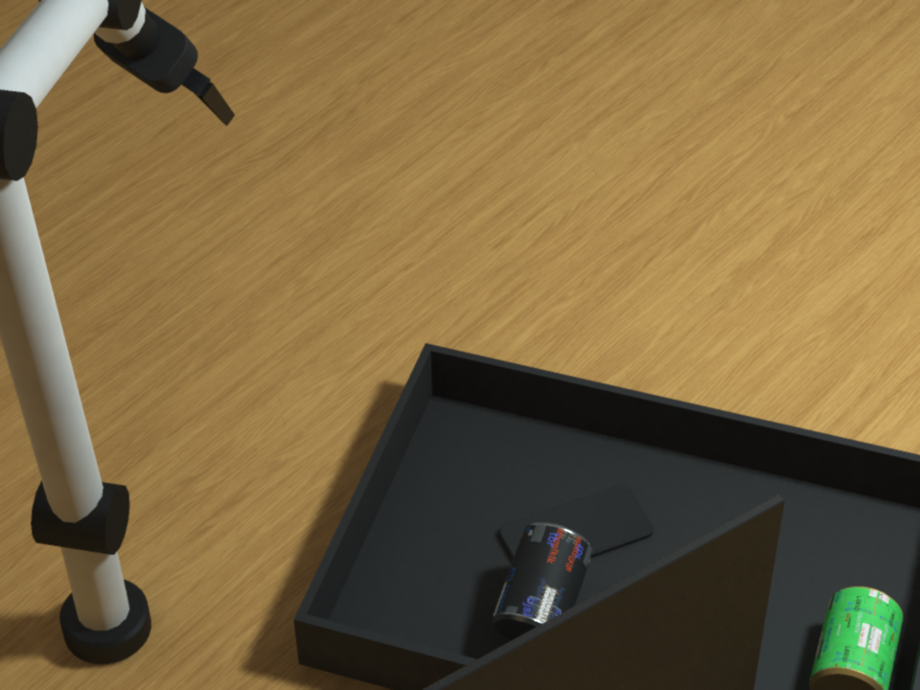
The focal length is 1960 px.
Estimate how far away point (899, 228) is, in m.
2.424
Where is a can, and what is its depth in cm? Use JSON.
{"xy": [857, 641], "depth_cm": 189.4}
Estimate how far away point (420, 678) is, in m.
1.925
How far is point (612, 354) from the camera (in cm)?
227.8
